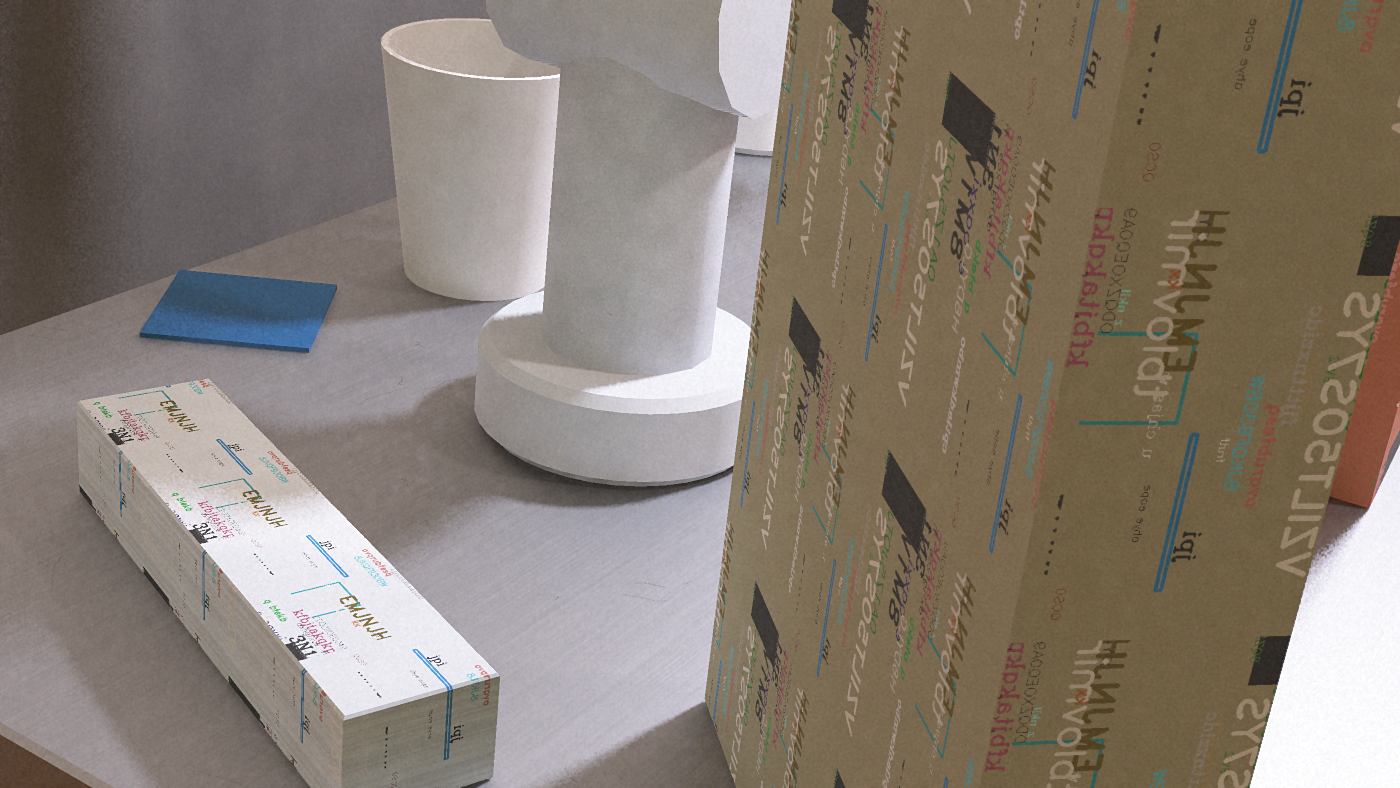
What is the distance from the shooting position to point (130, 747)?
0.54 m

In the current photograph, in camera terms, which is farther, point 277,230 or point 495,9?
point 277,230

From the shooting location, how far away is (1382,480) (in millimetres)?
769

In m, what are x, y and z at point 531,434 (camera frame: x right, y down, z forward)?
(-0.060, 0.014, 0.700)

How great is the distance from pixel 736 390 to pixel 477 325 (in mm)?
156

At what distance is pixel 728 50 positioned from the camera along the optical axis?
0.63 m

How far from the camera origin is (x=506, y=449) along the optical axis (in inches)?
28.15

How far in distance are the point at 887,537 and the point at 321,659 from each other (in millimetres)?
180

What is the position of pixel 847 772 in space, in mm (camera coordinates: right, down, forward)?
(34, 86, 446)

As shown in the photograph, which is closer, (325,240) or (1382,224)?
(1382,224)

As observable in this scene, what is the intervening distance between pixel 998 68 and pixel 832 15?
10.8 centimetres

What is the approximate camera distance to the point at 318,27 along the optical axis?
1339 mm

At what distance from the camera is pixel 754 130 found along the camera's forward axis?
1049 mm

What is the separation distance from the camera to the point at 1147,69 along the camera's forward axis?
308mm

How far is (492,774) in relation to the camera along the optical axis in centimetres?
54.0

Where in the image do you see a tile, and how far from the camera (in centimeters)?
(240,311), 80.0 centimeters

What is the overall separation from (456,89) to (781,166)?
12.39 inches

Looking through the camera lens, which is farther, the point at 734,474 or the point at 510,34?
the point at 510,34
